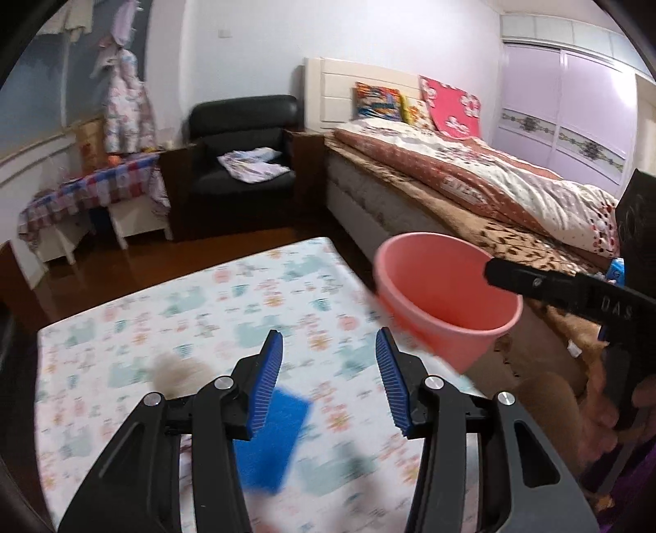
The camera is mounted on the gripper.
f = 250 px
The photo places the spot at (419, 82) at a depth of 5.4 ft.
The flat blue square @ (273, 443) lies at a distance from the spot at (297, 119) of about 6.1 ft.
The distance between the lens and the spot at (259, 161) is 4.2 ft.
